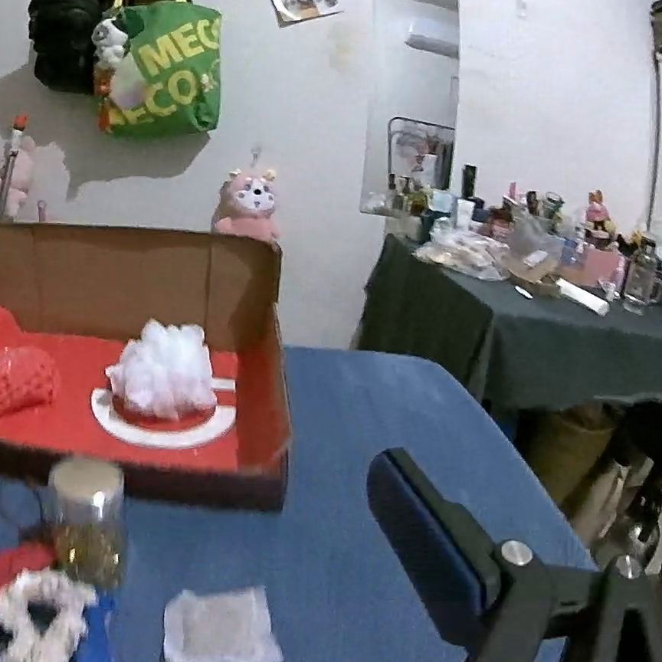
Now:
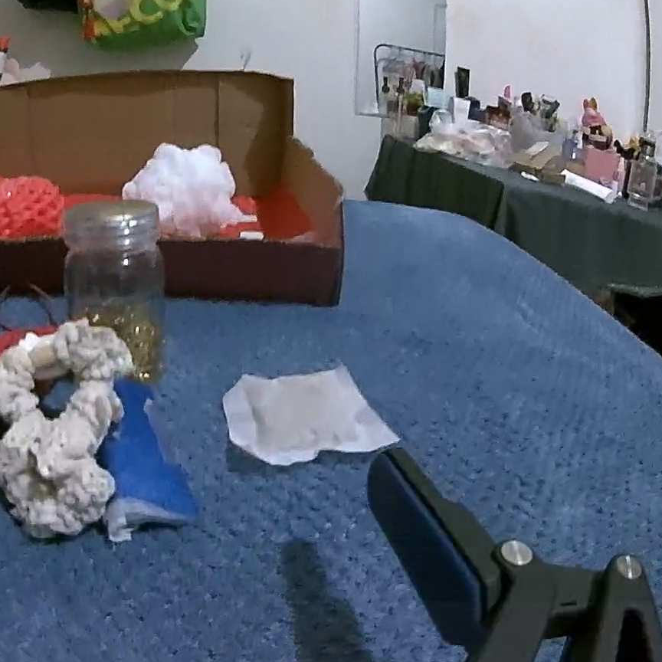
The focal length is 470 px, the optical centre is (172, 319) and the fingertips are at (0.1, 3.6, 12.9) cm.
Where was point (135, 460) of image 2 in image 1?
out of view
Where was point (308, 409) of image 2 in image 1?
[224, 627]
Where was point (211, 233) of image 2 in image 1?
[187, 413]
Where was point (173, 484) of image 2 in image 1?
out of view
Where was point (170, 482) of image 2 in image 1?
out of view
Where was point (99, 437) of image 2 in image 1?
[70, 654]
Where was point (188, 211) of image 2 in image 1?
[166, 399]
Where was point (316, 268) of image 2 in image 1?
[263, 490]
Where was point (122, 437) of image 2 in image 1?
[87, 646]
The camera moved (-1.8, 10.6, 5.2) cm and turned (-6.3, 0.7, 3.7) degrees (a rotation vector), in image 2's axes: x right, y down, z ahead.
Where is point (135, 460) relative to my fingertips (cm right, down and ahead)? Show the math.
Match in image 1: out of view, so can't triangulate
Depth by eye ≈ 14.5 cm
Right of the camera ≈ -1.2 cm
Down from the camera ≈ 4.5 cm
Offset = (right, down, depth) − fingertips = (-1.2, 4.5, 14.5) − (0.1, 3.6, 12.9) = (-1.3, 0.9, 1.6) cm
Would closing now pinch that exact spot? maybe
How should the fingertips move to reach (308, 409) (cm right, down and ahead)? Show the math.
Match in image 1: (224, 627)
Lens distortion: too large to triangulate
Depth by eye ≈ 18.0 cm
Right of the camera ≈ 5.5 cm
Down from the camera ≈ 3.6 cm
Offset = (right, down, depth) − fingertips = (5.5, 3.6, 18.0) − (0.1, 3.6, 12.9) = (5.4, 0.0, 5.1) cm
Would closing now pinch that exact spot? no
